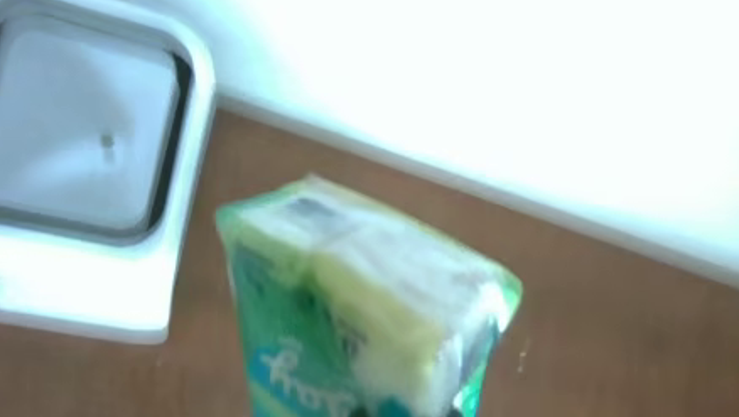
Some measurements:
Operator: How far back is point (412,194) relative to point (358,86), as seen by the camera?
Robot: 48 mm
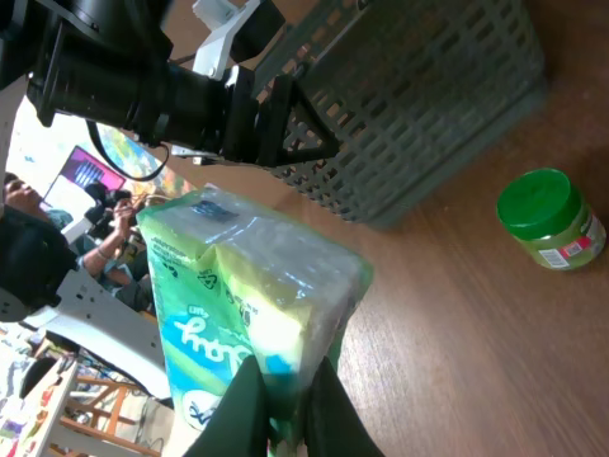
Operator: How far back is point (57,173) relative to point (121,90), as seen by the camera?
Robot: 2290 mm
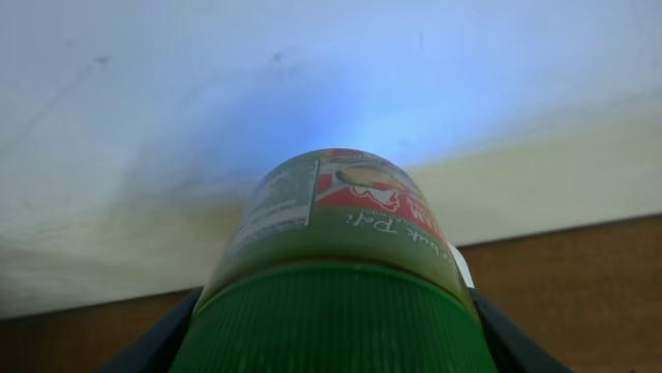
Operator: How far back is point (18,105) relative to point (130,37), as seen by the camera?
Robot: 27 mm
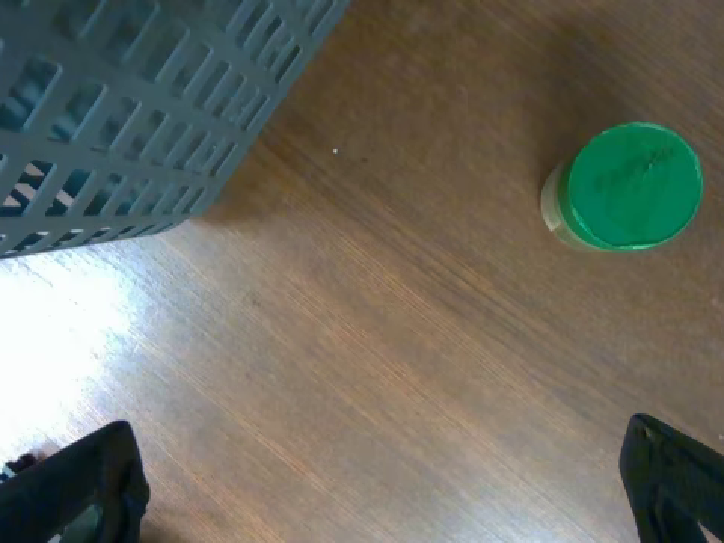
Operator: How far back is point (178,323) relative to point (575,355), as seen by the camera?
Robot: 59 mm
